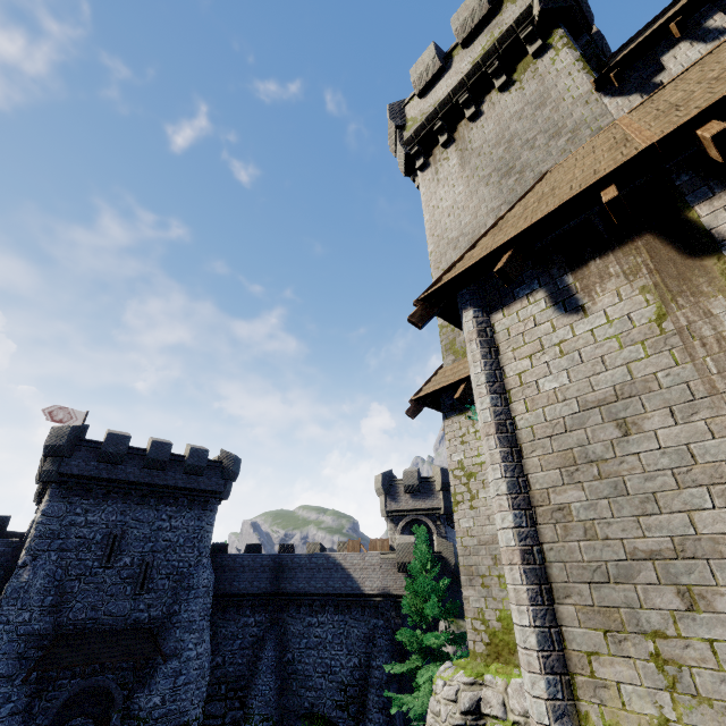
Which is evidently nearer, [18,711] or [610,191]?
[610,191]

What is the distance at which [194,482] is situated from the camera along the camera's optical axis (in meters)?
25.5

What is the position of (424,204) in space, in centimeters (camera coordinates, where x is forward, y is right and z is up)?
(1354, 231, 590)

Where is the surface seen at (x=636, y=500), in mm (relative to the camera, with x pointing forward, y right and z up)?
(3568, 2693, -1355)

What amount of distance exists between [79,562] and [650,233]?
2842cm

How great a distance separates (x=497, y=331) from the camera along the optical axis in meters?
5.49

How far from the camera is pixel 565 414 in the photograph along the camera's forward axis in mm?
4348

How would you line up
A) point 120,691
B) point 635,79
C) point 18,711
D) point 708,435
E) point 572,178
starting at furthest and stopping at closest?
point 120,691 > point 18,711 > point 635,79 > point 572,178 > point 708,435

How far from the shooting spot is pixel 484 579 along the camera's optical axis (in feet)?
24.5

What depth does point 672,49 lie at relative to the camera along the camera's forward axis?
776cm

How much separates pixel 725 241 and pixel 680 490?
2547 mm

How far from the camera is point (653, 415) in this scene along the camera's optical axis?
368 cm

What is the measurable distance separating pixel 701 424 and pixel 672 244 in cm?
203

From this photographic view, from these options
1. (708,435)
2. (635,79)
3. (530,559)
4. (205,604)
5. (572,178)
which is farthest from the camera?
(205,604)

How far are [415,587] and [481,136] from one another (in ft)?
69.8

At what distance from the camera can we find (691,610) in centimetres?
306

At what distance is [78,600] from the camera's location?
1995 centimetres

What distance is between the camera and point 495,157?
37.2 feet

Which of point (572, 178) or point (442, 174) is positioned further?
point (442, 174)

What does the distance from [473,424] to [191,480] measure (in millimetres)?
23211

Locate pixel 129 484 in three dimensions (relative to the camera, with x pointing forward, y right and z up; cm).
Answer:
(2317, -1488, -778)

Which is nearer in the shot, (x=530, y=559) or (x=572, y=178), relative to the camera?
(x=530, y=559)

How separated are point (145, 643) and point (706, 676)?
1055 inches
